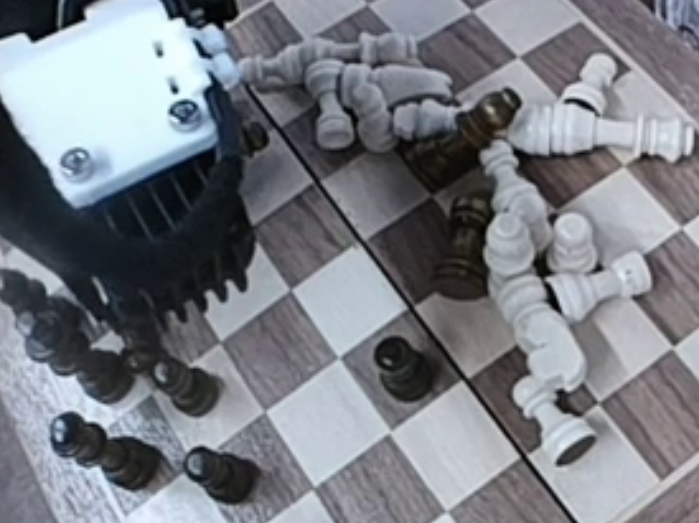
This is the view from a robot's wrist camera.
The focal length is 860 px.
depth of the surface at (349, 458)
263 mm
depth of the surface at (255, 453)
272 mm
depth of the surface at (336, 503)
258 mm
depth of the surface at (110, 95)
187 mm
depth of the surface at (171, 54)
193 mm
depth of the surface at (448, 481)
253 mm
